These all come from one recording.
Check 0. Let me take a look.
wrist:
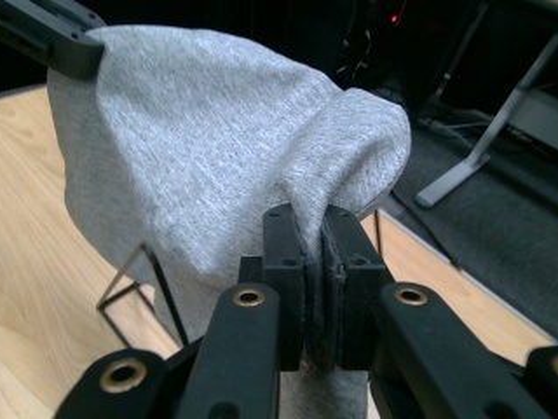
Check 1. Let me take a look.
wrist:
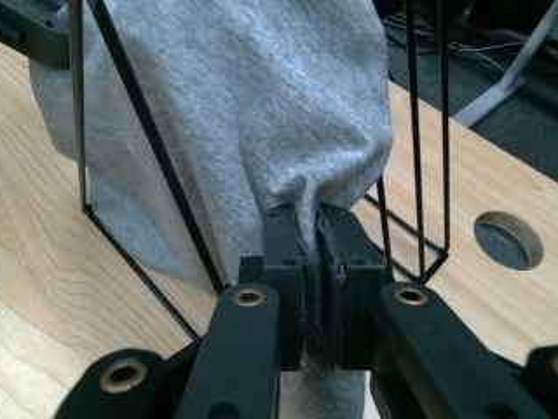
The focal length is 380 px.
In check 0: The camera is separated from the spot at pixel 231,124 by 7.0 inches.
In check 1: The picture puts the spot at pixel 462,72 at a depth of 60.5 inches.
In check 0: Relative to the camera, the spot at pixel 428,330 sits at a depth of 2.4 inches.
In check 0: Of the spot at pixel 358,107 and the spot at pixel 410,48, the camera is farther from the spot at pixel 410,48.
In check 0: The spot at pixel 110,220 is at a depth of 7.6 inches.
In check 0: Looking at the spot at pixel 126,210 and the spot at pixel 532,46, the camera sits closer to the spot at pixel 126,210.
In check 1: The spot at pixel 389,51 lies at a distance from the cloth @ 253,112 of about 65.7 inches.
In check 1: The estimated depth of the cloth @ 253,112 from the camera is 4.4 inches.
